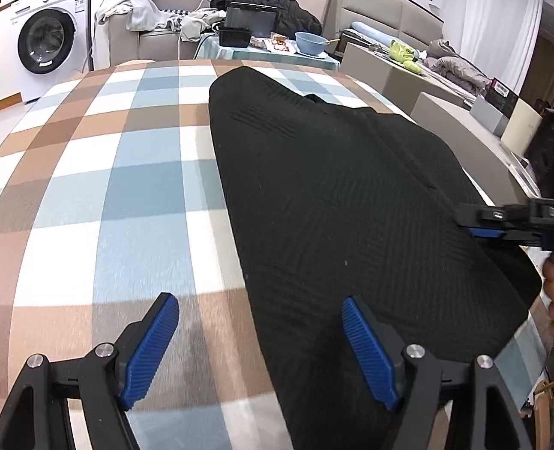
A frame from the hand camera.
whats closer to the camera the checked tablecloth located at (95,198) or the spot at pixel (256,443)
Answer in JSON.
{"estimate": "spot at pixel (256,443)"}
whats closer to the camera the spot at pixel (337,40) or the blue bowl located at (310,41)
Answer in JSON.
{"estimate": "blue bowl located at (310,41)"}
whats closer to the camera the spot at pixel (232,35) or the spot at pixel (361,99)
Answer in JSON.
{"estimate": "spot at pixel (361,99)"}
